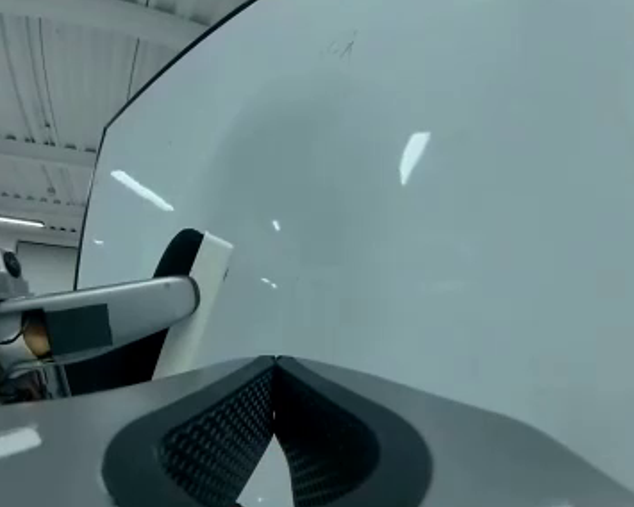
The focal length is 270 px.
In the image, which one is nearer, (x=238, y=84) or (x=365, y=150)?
(x=365, y=150)

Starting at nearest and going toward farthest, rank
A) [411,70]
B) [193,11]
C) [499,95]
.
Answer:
[499,95], [411,70], [193,11]

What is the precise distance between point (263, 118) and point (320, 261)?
0.612ft

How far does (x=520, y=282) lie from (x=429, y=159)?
0.373 ft

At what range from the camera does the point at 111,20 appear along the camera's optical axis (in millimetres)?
897

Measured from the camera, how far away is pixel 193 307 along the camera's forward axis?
13.4 centimetres

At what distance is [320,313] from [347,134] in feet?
0.539

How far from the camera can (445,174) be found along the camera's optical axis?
0.197 meters

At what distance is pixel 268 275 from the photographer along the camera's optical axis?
0.254 m

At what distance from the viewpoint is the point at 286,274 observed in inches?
9.70

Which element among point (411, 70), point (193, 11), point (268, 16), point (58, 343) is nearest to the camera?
point (58, 343)

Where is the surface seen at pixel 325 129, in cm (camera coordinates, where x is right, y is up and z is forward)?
(1.1, 12.2, 25.1)

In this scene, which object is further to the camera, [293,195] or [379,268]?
[293,195]

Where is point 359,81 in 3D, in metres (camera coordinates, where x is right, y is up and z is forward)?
(0.047, 0.171, 0.240)

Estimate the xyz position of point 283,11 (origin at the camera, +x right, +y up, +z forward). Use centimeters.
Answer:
(-4.0, 35.3, 30.6)

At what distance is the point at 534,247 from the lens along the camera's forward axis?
164 mm

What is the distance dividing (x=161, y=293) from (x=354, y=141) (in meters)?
0.202

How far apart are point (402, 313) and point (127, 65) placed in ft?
7.114

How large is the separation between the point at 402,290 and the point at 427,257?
30 mm

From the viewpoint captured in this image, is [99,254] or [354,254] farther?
[99,254]

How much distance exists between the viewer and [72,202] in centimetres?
295.5

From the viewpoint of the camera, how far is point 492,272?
0.175 meters

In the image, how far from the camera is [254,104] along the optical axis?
0.983 feet
